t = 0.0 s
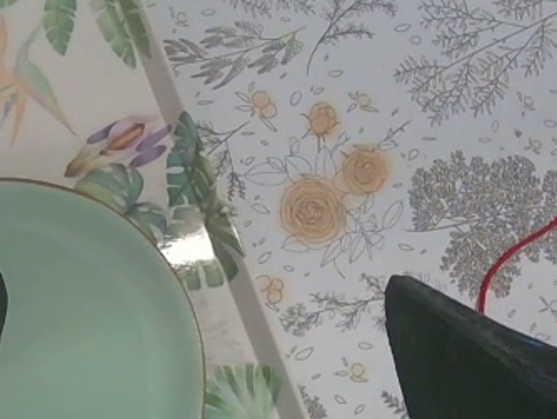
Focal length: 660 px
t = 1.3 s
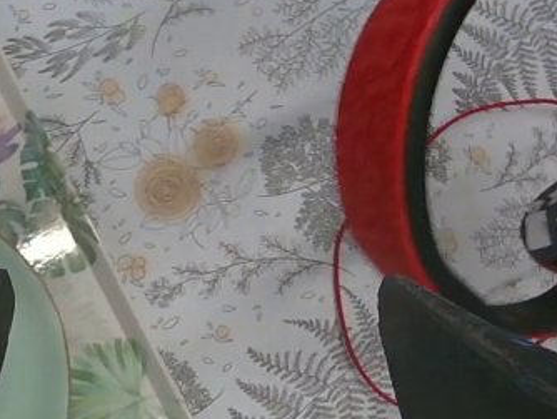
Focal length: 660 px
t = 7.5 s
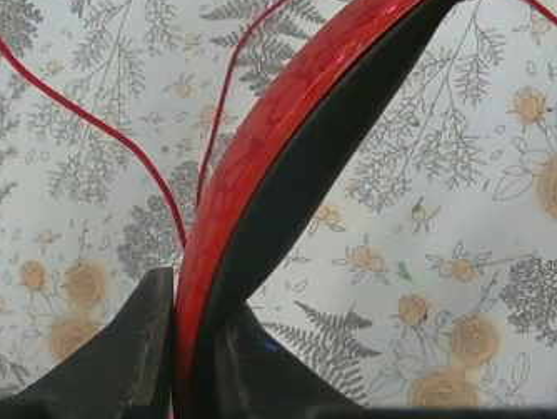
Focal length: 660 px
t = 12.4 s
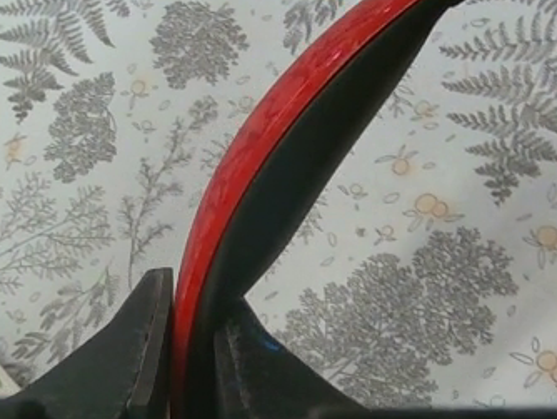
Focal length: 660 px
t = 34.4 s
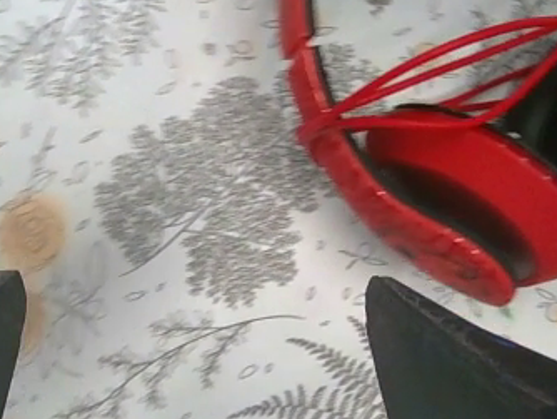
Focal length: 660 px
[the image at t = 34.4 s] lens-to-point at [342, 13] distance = 27.6 centimeters
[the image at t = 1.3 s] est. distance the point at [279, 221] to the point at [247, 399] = 11.1 centimeters
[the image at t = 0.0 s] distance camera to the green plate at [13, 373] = 30.8 centimeters
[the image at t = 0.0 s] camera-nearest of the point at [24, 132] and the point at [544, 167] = the point at [24, 132]
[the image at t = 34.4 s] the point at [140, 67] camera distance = 26.4 centimeters
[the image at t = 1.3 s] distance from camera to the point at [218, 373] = 39.2 centimeters
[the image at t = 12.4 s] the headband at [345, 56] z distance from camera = 10.5 centimeters
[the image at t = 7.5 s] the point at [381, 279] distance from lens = 41.2 centimeters
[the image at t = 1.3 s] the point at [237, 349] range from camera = 39.7 centimeters
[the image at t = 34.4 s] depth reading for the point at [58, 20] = 25.6 centimeters
